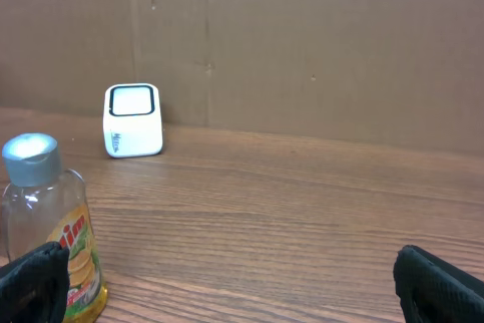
1. How far to the left or right of where the gripper is pointing is the bottle located at <45, 209>? (in centimetres) Answer in JSON. Count right as positive.
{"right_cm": -12.9}
2. What advance is still needed to bring the fingertips level with the bottle located at <45, 209>? (in centimetres) Answer in JSON.
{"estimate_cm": 10.3}
